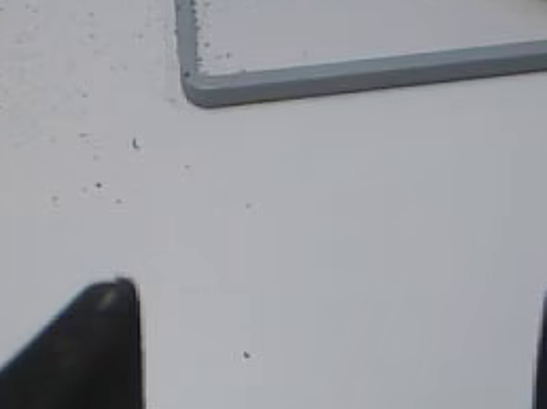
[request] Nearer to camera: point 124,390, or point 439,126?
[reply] point 124,390
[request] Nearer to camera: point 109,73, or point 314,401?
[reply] point 314,401
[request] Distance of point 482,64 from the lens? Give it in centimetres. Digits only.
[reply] 40.8
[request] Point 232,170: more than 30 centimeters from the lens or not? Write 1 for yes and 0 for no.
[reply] 1
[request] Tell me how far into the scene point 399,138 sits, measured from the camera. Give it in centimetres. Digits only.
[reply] 39.9
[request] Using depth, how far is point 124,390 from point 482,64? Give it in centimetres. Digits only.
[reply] 32.0
